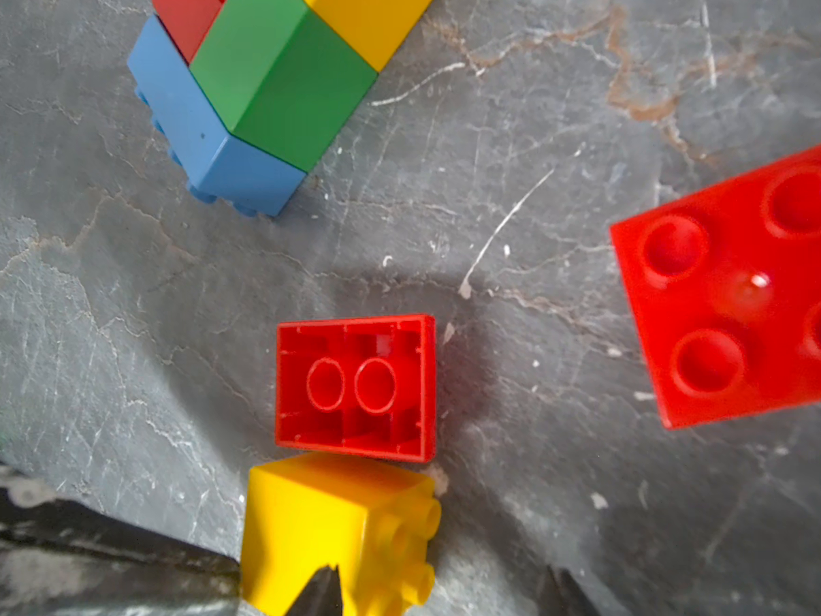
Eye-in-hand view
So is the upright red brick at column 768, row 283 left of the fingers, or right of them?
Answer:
Right, judging by the image.
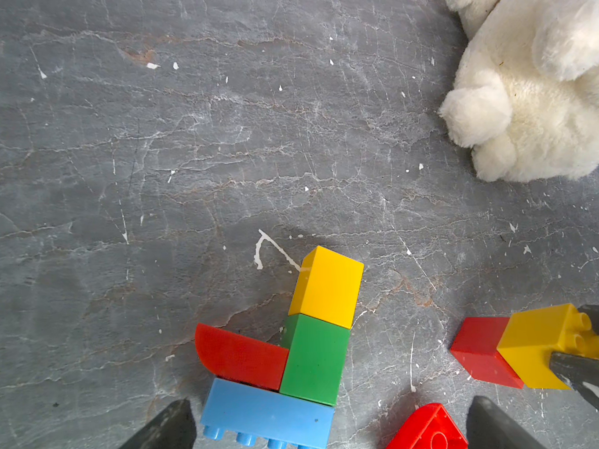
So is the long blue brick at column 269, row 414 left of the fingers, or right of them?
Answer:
Left, judging by the image.
